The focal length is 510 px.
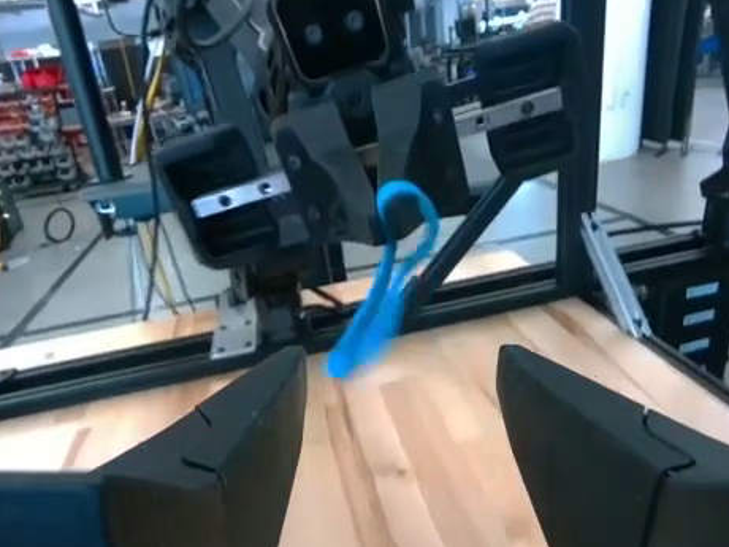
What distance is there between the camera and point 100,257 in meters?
3.823

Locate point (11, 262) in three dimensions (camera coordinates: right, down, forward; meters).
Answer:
(-2.753, -0.087, 3.933)

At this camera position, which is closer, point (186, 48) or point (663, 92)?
point (186, 48)

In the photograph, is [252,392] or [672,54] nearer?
[252,392]

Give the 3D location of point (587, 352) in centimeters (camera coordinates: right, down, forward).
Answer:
(22.9, 8.2, 53.0)

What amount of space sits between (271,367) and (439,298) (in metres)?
0.561

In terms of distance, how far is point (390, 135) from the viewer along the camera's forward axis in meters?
0.195

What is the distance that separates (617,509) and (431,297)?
1.899ft

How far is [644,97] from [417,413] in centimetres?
441.0

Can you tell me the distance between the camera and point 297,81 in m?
0.229

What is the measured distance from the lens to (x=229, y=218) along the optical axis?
9.63 inches

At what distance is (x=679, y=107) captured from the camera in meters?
3.957

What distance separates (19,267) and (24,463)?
407.9 centimetres

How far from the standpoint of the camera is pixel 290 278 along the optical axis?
0.580 m

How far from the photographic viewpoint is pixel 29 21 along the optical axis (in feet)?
15.056

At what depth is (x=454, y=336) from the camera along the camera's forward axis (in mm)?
589

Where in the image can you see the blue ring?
(384, 278)
